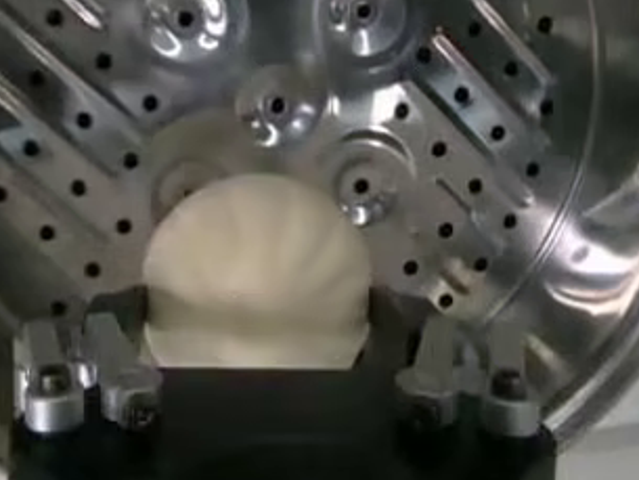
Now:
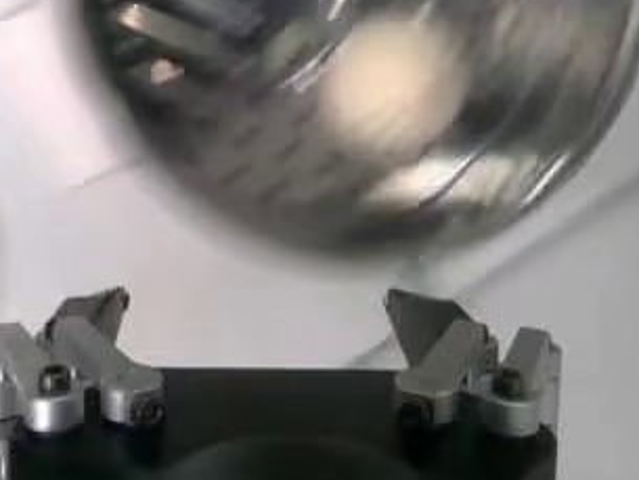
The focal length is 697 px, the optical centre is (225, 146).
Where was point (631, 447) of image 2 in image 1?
out of view
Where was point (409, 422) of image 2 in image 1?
on the gripper
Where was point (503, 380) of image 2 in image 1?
on the gripper
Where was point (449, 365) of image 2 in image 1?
on the gripper
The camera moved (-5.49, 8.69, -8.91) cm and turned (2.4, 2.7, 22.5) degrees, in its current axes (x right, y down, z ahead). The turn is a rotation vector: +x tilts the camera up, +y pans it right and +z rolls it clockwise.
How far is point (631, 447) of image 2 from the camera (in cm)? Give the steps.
In image 1: out of view, so can't triangulate
Depth by eye ≈ 63.5 cm
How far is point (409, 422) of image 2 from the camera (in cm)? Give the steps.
In image 1: it moves with the camera, so can't triangulate
Depth by eye ≈ 14.9 cm
